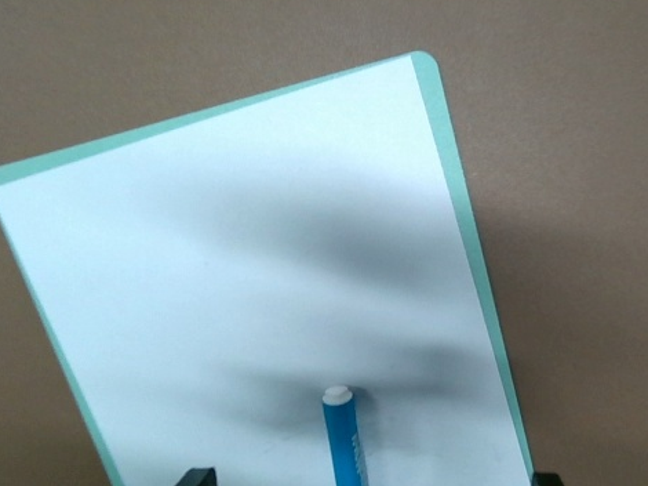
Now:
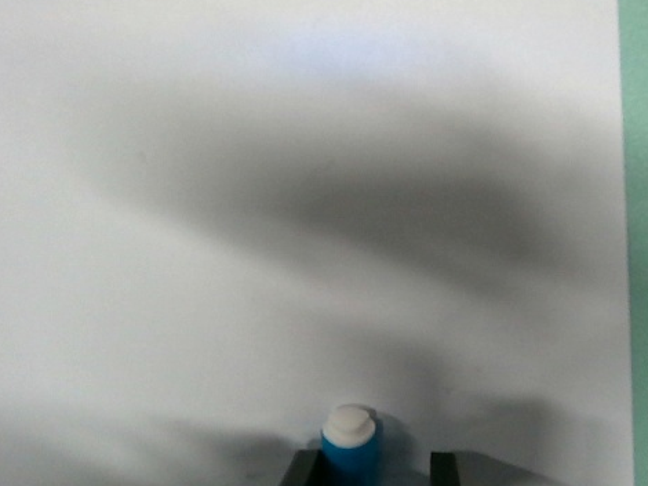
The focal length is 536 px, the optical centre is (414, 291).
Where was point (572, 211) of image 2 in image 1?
[437, 254]
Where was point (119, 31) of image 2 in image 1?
[186, 199]
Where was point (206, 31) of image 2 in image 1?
[232, 192]
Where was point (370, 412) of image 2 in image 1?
[347, 386]
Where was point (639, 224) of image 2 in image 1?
[474, 255]
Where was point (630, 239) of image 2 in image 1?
[471, 264]
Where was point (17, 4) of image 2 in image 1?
[133, 194]
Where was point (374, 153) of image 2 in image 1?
[328, 241]
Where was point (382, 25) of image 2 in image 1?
[322, 177]
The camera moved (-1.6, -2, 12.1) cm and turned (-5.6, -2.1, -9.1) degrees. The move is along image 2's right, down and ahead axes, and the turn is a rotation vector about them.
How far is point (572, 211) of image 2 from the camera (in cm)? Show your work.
Same point in image 1: (437, 254)
Lens distortion: small
Corrected for the turn = (437, 254) rotated by (5.6, 2.1, 9.1) degrees = (467, 207)
Disparity in x = 467 - 572 = -105 px
Pixels from centre = 467 - 414 = 53 px
Depth = (focal length · move right - pixels from centre · move ahead) / disparity = (536 · (-1.6) - 53 · 12.1) / (-105) = (-857.6 - 641.3) / (-105) = -1498.9 / (-105) = 14.3 cm
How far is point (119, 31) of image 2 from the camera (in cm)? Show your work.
Same point in image 1: (186, 199)
Lens distortion: small
Corrected for the turn = (186, 199) rotated by (5.6, 2.1, 9.1) degrees = (225, 112)
Disparity in x = 225 - 119 = 106 px
Pixels from centre = 225 - 414 = -189 px
Depth = (focal length · move right - pixels from centre · move ahead) / disparity = (536 · (-1.6) - (-189) · 12.1) / 106 = (-857.6 - (-2286.9)) / 106 = 1429.3 / 106 = 13.5 cm
